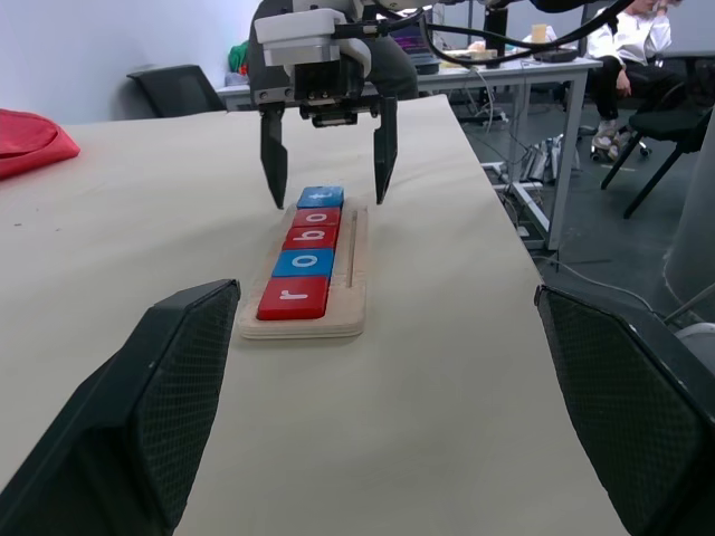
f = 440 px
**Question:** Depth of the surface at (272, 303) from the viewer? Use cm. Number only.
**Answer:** 20.5

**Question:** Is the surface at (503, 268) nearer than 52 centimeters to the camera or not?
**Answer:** Yes.

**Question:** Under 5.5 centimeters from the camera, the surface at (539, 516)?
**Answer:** No.

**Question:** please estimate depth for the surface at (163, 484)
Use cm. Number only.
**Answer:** 6.4

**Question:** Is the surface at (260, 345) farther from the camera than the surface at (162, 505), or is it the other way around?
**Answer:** surface at (260, 345)

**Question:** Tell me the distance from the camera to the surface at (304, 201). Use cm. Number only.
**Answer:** 32.1

